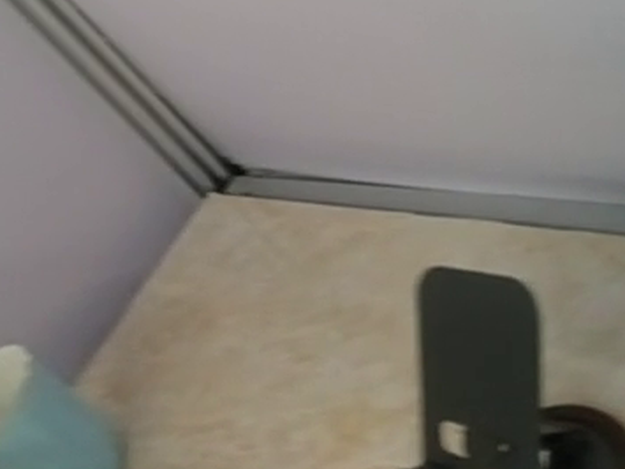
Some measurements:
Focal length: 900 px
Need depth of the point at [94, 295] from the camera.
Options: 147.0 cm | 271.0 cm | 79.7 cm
79.7 cm
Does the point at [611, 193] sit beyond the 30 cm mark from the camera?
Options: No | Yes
Yes
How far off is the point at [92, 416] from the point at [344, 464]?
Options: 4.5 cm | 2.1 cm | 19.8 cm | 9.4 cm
19.8 cm
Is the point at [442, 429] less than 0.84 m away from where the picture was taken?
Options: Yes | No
Yes
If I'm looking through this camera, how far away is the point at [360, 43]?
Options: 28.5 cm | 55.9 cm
55.9 cm
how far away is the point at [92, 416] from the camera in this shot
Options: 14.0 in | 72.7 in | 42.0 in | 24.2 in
24.2 in
